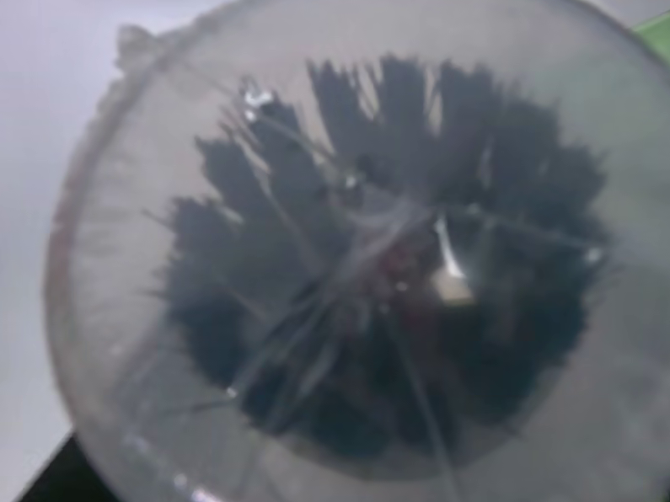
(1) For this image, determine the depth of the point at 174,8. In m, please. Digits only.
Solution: 0.274
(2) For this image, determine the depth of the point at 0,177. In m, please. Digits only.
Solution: 0.243
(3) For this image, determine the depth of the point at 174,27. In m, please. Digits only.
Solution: 0.268
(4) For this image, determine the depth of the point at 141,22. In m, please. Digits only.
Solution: 0.273
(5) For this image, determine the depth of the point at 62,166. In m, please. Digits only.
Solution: 0.240
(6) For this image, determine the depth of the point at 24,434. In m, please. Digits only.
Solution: 0.190
